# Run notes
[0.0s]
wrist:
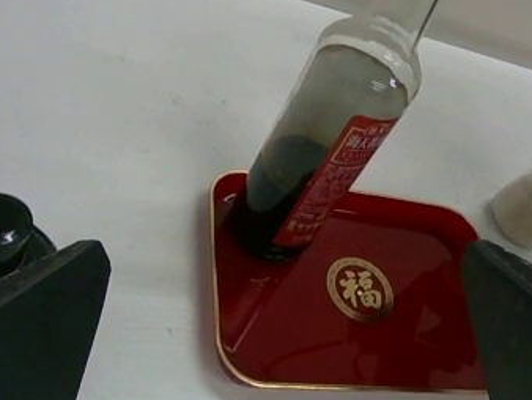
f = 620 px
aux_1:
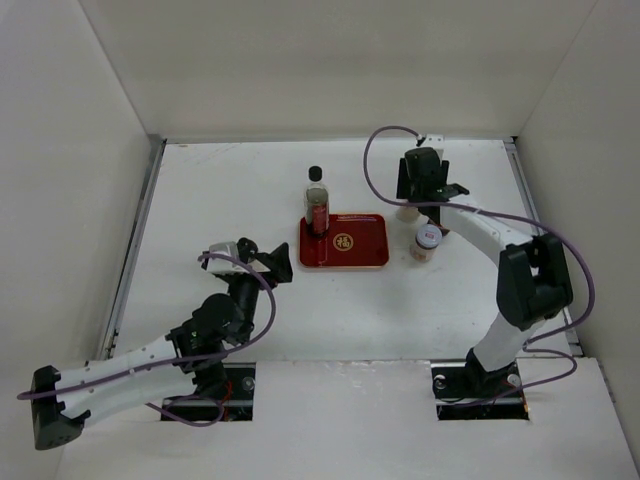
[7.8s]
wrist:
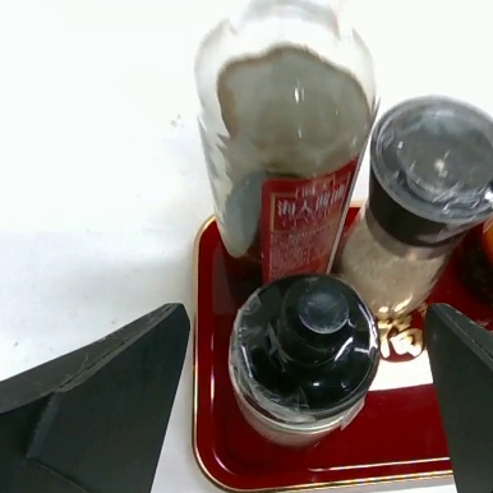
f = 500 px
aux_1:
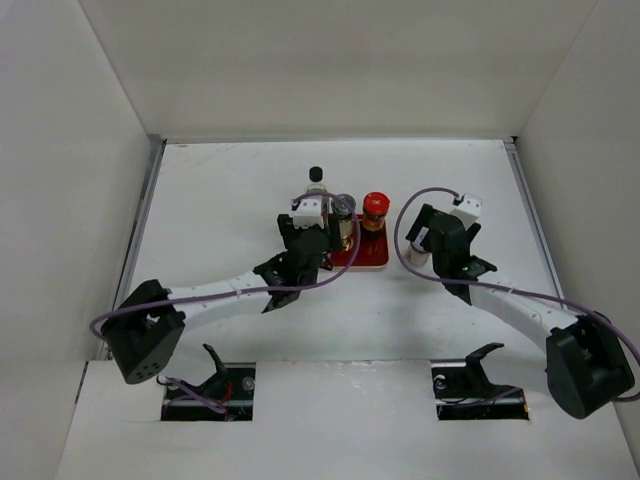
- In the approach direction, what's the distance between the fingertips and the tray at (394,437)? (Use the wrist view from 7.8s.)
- About 2.0 cm
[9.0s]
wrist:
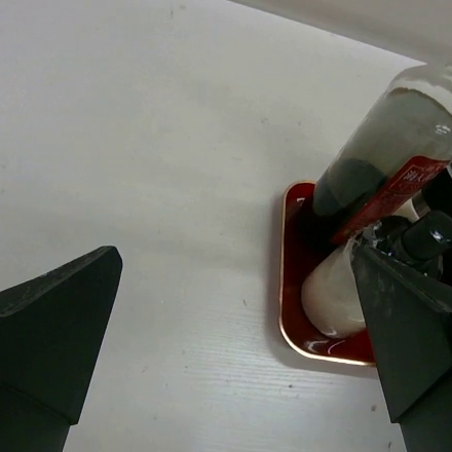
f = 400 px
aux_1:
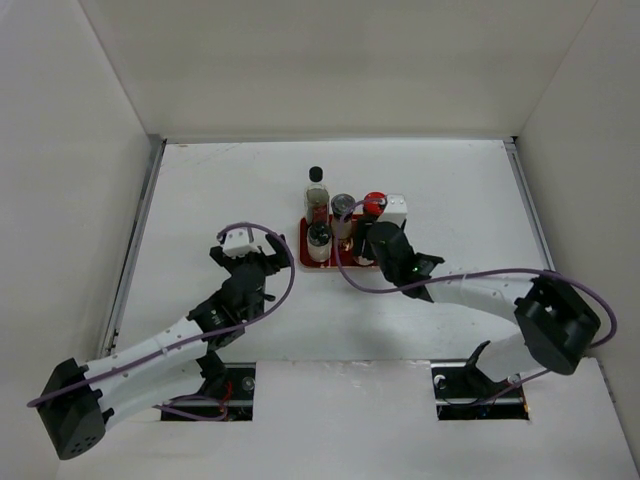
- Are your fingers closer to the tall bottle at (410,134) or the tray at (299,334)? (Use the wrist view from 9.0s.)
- The tall bottle
